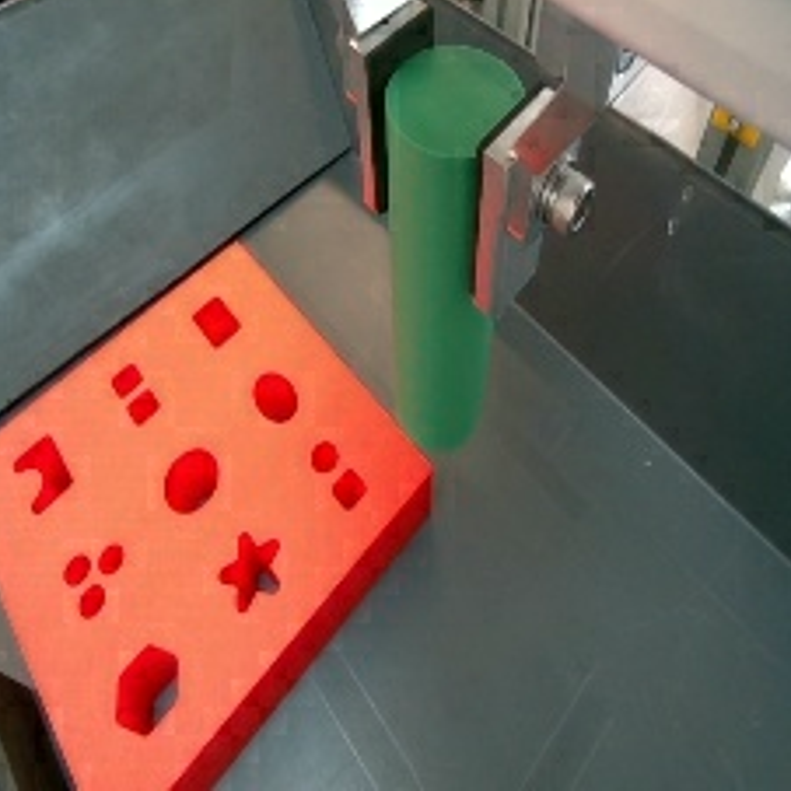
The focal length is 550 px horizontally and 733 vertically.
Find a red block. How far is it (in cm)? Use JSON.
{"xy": [162, 582], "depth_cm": 32.1}
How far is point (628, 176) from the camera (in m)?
0.371
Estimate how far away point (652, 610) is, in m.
0.359
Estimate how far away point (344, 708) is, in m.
0.334
